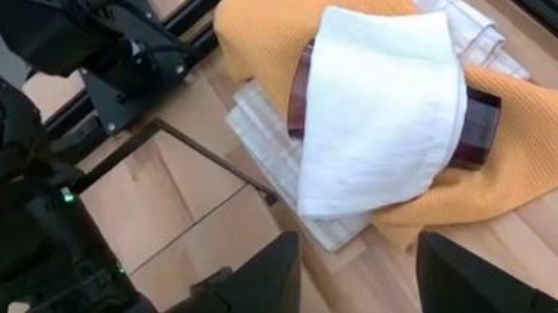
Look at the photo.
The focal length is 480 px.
(1) If the camera were level and pointing due south, would the yellow cloth at pixel (552, 141) be toward the east or west?
Solution: west
(2) Which vertical rule-of-thirds line is the white cloth at pixel (385, 98) farther from: left or right?
Solution: left
